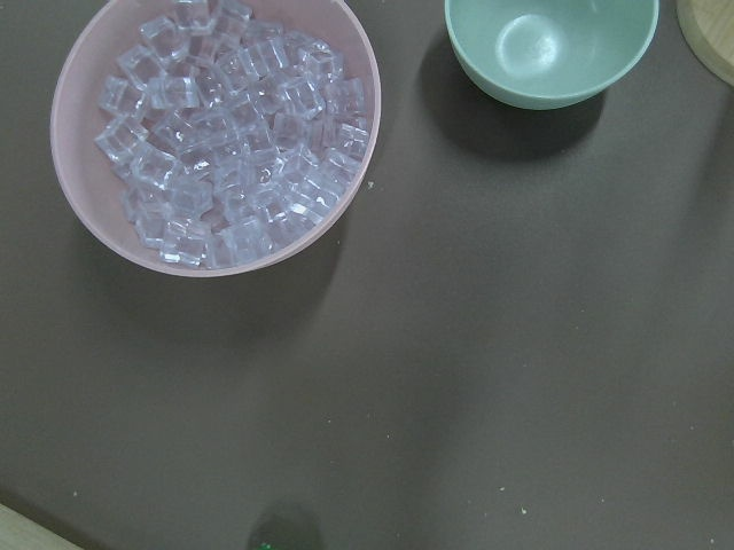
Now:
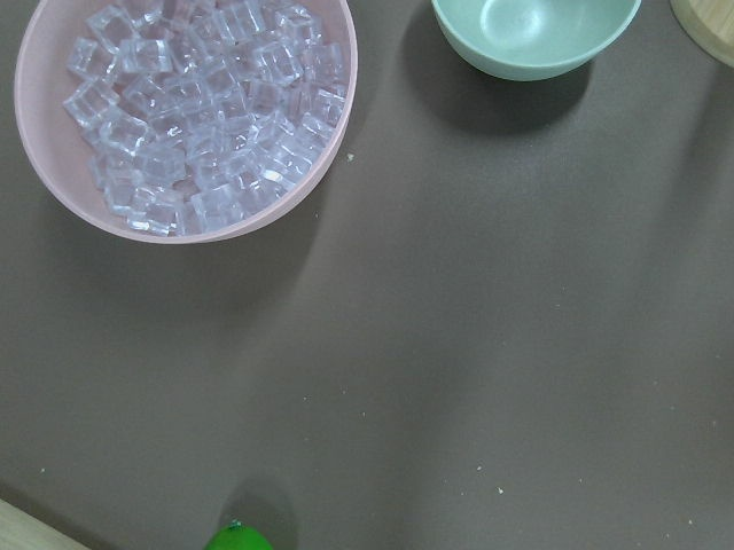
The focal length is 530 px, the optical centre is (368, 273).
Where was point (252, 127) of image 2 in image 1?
[277, 160]
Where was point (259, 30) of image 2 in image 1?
[283, 66]
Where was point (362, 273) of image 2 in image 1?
[384, 298]
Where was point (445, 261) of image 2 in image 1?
[465, 286]
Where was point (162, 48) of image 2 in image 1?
[189, 85]
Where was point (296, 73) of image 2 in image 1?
[318, 106]
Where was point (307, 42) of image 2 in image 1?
[329, 77]
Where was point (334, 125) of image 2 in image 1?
[358, 159]
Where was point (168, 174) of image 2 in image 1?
[196, 206]
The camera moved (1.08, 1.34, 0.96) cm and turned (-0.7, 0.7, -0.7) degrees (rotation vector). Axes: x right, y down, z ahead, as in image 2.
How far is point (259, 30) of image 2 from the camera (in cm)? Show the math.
In image 1: (283, 66)
Lens distortion: small
Corrected for the turn = (283, 66) rotated by (0.7, -0.7, 0.7) degrees = (279, 57)
Parallax in y = 57 - 30 = 27 px
Pixels from centre = 57 - 273 = -216 px
Depth = (focal length · move down - pixels from centre · move ahead) / parallax = (530 · 1.34 - (-216) · 0.96) / 27 = (710.2 - (-207.36)) / 27 = 917.56 / 27 = 34.0 cm
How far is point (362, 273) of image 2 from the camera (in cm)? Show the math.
In image 1: (384, 298)
Lens distortion: small
Corrected for the turn = (384, 298) rotated by (0.7, -0.7, 0.7) degrees = (377, 292)
Parallax in y = 292 - 273 = 19 px
Pixels from centre = 292 - 273 = 19 px
Depth = (focal length · move down - pixels from centre · move ahead) / parallax = (530 · 1.34 - 19 · 0.96) / 19 = (710.2 - 18.24) / 19 = 691.96 / 19 = 36.4 cm
